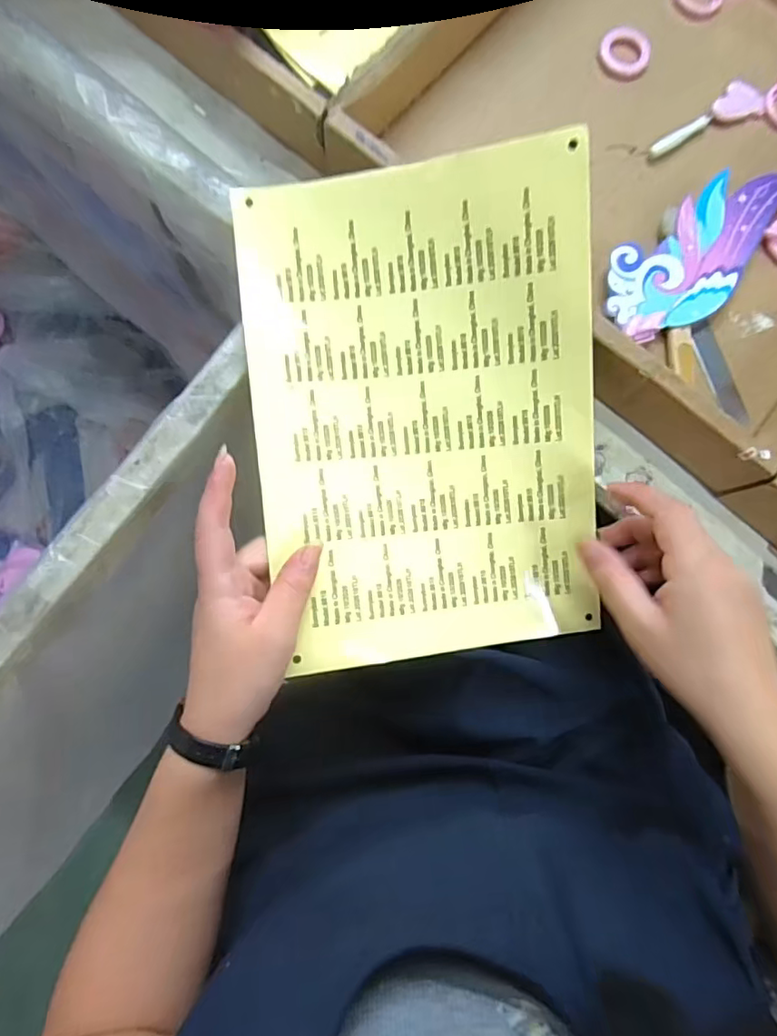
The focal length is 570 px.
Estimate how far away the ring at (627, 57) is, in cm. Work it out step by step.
Edge pixels: (624, 26), (624, 81)
Physical size across the view ≈ 4.0 cm
Size in the image = 81 - 26 = 55 px
Depth = focal length × physical size / size in the image = 570 × 4.0 / 55 = 41.5 cm
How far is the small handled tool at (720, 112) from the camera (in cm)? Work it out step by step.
Edge pixels: (648, 148), (776, 113)
Physical size across the view ≈ 9.6 cm
Size in the image = √((776 - 648)² + (148 - 113)²) = 133 px
Depth = focal length × physical size / size in the image = 570 × 9.6 / 133 = 41.1 cm
